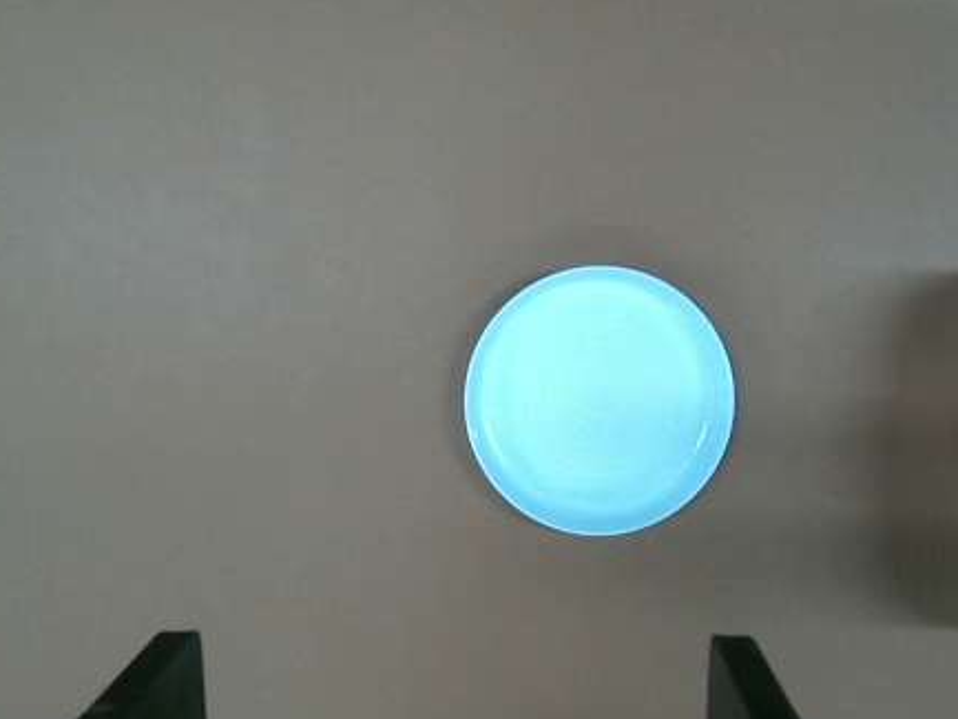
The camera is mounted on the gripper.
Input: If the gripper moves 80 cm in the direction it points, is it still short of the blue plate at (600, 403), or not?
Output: no
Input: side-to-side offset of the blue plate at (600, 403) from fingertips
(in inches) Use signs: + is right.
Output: 2.9
